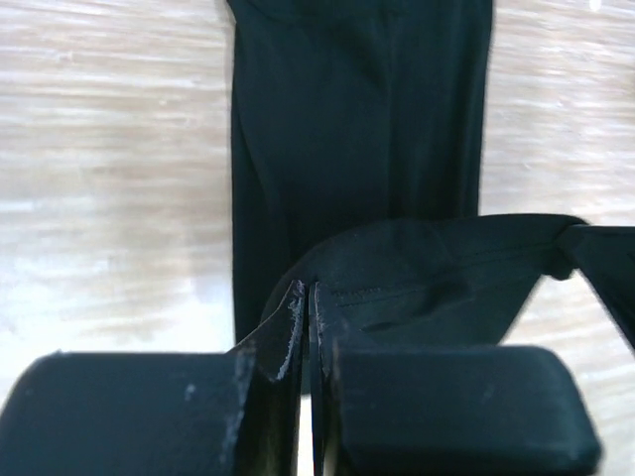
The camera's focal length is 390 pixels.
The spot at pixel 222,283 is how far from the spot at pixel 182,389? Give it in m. 0.225 meters
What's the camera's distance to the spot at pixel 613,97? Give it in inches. 13.0 inches
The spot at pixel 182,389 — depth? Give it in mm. 32 millimeters
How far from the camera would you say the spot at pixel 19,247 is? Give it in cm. 21.3 centimeters
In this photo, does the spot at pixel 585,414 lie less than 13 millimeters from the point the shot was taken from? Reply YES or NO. NO
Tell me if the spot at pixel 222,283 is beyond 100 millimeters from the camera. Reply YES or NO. YES
